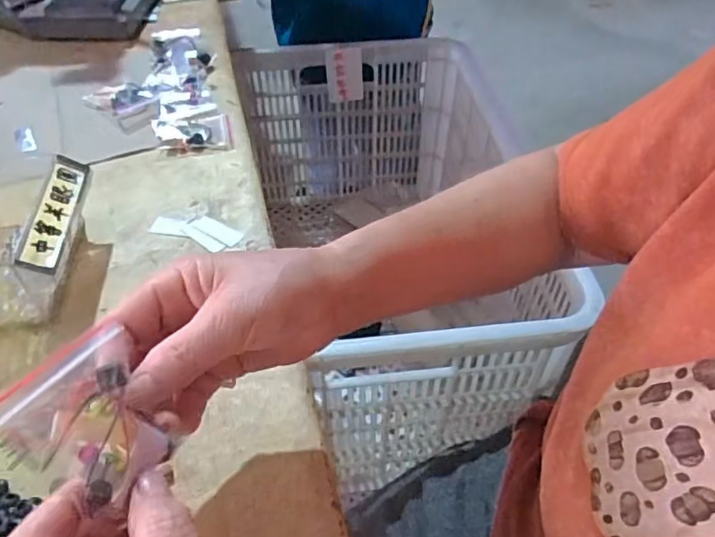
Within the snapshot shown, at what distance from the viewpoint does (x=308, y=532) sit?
0.31 m

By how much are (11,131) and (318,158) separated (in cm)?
57.7

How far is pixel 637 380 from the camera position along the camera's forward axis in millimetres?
299

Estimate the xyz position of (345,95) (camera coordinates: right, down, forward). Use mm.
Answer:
(-20, -302, 984)

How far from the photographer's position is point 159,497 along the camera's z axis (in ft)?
0.72

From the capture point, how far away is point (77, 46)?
71.4cm

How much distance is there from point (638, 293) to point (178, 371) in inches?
9.91

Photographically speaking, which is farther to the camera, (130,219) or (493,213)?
(130,219)

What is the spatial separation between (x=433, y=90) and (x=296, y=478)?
32.03 inches

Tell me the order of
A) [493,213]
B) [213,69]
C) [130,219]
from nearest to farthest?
1. [493,213]
2. [130,219]
3. [213,69]

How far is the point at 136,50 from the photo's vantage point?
695mm

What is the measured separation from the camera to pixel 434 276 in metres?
0.34

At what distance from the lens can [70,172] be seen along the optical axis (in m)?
0.44

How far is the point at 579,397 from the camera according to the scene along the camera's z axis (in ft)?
1.11

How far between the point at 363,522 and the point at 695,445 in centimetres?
38.7

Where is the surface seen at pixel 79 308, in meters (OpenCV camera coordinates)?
(-0.211, 0.031, 0.428)

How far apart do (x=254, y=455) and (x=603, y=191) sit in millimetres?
267

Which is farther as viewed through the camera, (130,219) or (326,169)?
(326,169)

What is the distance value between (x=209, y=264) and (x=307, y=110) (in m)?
0.78

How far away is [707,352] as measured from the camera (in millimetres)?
270

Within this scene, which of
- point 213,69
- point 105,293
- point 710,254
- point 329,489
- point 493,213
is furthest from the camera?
point 213,69

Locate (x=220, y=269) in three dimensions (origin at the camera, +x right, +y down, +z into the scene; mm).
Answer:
(-66, 1, 273)

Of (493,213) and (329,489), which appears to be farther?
(493,213)
